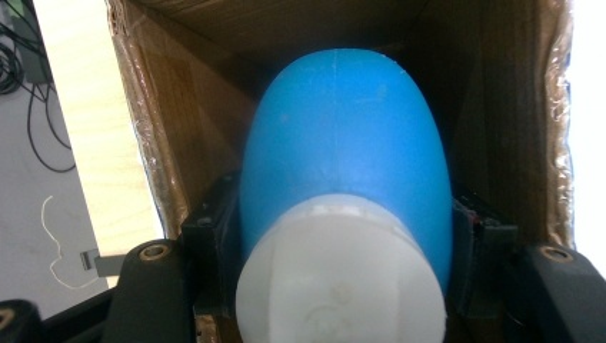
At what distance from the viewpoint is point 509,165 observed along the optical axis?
87 millimetres

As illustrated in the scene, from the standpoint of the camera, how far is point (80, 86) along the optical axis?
0.29 m

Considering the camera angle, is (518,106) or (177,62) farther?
(177,62)

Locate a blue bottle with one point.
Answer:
(343,150)

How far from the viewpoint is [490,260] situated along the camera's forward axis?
70 mm

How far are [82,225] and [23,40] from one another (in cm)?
65.8

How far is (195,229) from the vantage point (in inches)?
2.68

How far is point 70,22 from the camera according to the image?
0.914 ft

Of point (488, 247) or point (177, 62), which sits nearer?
point (488, 247)

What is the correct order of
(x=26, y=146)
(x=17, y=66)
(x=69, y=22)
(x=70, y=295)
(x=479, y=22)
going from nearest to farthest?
(x=479, y=22) → (x=69, y=22) → (x=17, y=66) → (x=26, y=146) → (x=70, y=295)

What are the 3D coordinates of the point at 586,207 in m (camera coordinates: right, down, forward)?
(0.199, 0.025, 0.216)

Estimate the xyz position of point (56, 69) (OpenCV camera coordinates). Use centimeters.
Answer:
(-23.2, -9.7, 29.0)

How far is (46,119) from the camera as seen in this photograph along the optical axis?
1.12 meters

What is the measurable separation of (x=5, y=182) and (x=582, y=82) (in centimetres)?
166.6

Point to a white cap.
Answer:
(342,275)

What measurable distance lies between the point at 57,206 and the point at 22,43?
22.82 inches

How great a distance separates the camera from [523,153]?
7.9cm

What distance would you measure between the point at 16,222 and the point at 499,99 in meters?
1.65

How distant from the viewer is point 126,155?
296 millimetres

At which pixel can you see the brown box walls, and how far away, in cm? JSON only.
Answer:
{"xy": [165, 129], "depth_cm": 8.9}
